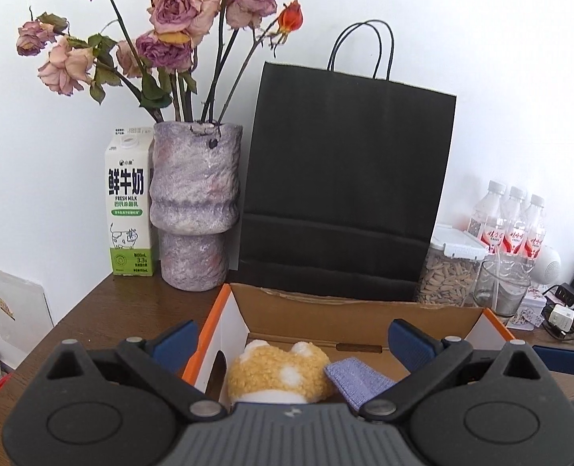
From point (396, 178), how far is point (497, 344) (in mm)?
243

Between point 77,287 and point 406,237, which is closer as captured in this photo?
point 406,237

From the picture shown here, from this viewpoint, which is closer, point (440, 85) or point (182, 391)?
point (182, 391)

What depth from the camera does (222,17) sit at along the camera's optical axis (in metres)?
0.252

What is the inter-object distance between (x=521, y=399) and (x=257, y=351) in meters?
0.200

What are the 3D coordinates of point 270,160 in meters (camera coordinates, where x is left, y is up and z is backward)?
(0.021, 0.090, -0.363)

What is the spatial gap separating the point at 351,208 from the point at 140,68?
338 mm

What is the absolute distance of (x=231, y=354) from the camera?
0.270 meters

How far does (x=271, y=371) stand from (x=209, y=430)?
6.77 inches

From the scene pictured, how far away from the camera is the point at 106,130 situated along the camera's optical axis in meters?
0.458

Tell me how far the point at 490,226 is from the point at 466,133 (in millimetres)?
167

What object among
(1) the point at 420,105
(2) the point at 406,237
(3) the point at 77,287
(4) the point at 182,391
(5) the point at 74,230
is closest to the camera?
(4) the point at 182,391

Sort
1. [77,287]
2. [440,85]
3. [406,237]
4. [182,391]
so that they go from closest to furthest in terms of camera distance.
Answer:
[182,391] < [406,237] < [440,85] < [77,287]

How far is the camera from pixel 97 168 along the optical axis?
0.482 meters

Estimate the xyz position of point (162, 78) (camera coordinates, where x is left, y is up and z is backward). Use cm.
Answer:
(15.5, 19.4, -31.4)

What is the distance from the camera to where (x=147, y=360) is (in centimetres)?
7.7

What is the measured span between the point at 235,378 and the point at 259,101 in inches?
12.08

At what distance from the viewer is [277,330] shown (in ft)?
1.098

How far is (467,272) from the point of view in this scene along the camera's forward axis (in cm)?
38.8

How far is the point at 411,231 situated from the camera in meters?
0.369

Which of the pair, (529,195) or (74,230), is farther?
(74,230)

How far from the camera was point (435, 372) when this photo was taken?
70mm

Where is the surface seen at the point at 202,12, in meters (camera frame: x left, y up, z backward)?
(0.085, 0.223, -0.230)
